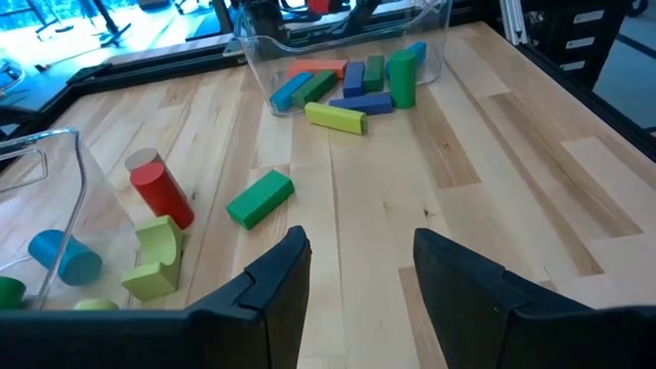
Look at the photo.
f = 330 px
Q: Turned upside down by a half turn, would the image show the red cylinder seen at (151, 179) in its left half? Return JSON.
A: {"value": "no"}
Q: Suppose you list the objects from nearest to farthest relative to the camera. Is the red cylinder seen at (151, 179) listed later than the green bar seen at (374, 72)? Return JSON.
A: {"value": "no"}
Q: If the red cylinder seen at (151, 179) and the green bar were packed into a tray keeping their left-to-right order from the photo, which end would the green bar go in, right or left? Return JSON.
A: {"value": "right"}
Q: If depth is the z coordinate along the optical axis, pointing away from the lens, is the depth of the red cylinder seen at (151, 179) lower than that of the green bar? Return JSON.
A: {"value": "yes"}
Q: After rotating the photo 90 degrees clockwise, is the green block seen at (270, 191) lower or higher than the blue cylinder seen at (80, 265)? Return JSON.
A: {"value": "lower"}
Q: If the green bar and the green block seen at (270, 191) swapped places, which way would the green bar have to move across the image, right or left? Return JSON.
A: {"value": "left"}
